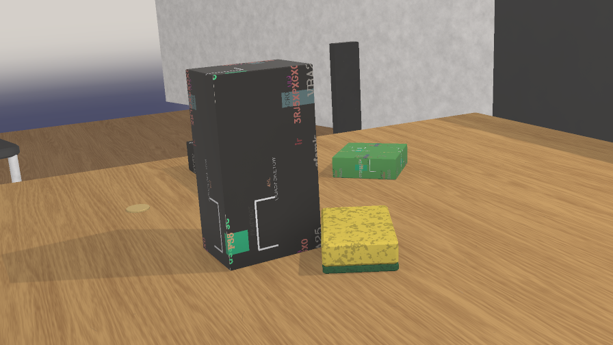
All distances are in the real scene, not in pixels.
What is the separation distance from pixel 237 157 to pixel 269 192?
0.144ft

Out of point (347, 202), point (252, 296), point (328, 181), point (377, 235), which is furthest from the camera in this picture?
point (328, 181)

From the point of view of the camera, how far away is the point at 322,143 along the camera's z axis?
1024 millimetres

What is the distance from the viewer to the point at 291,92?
56.8 cm

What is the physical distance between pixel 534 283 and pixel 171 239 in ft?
1.104

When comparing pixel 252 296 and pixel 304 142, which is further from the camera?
pixel 304 142

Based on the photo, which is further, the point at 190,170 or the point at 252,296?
the point at 190,170

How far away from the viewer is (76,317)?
0.507m

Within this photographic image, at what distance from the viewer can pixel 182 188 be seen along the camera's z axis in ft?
2.714

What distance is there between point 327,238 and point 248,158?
94mm

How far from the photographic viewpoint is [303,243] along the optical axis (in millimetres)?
605

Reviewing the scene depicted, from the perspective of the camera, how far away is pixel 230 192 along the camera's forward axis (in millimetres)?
559

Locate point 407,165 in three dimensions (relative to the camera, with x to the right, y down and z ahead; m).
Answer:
(0.130, -0.008, 0.872)

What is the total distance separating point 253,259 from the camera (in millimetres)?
583

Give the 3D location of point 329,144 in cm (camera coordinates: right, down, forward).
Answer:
(3.5, -4.3, 101.7)

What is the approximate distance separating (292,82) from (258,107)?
1.45 inches

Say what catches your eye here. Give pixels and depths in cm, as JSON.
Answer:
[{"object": "sponge", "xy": [358, 240], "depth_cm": 55.6}, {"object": "coin", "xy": [137, 208], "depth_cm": 75.2}, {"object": "box", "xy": [255, 159], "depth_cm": 56.4}]

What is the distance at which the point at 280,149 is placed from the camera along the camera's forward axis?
574 millimetres
